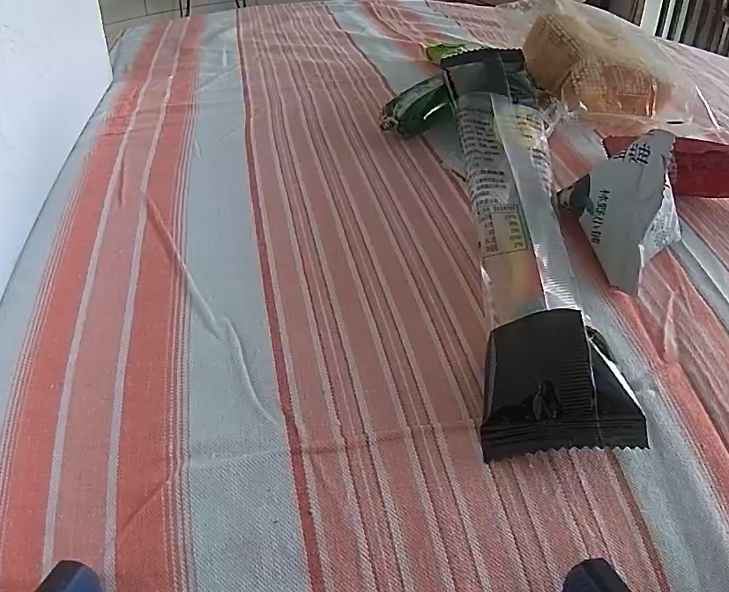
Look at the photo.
The depth of pixel [550, 481] is 12 centimetres.
The depth of pixel [426, 496] is 12 centimetres.
The depth of pixel [331, 578] is 10 centimetres.
The depth of pixel [98, 288] is 17 centimetres.
The depth of pixel [512, 587] is 10 centimetres.
The depth of pixel [556, 381] is 13 centimetres.
Relative to the camera, pixel [315, 209] sits at a depth of 21 centimetres.
